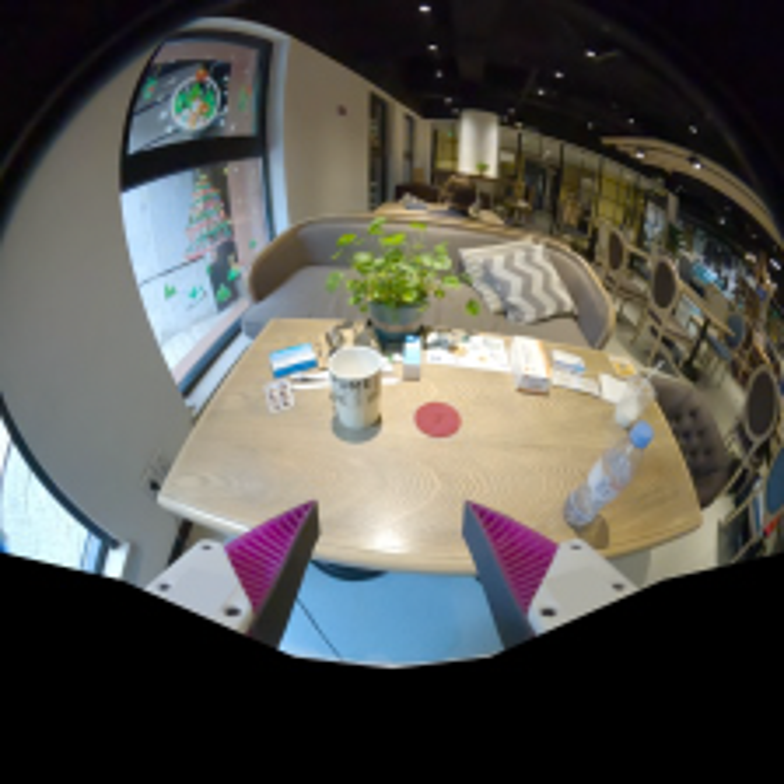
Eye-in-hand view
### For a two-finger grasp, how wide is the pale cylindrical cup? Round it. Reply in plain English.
I'd put it at 3 in.

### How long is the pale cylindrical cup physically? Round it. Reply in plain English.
Probably 6 in.

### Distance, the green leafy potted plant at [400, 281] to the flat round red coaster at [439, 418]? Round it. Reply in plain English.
My estimate is 12 in.

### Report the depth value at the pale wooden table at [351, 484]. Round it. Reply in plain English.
It's 19 in away.

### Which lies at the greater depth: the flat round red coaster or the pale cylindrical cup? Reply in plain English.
The flat round red coaster, I'd say.

